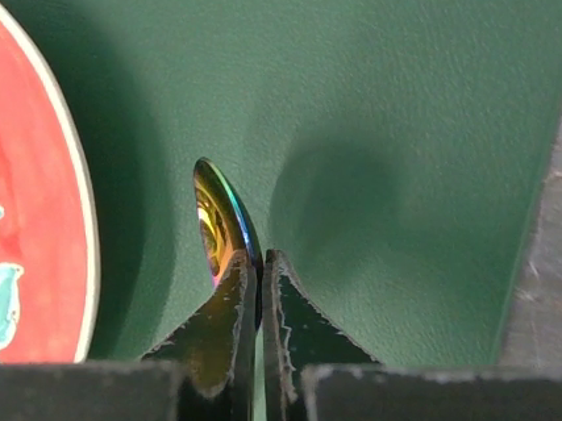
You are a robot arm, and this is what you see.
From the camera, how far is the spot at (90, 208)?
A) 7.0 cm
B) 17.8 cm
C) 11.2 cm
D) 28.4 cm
B
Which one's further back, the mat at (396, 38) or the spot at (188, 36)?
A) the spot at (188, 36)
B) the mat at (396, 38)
A
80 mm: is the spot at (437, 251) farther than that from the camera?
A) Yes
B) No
A
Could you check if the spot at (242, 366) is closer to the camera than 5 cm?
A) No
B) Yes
A
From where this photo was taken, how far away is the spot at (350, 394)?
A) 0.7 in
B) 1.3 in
B
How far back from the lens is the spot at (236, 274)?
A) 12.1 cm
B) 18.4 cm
A
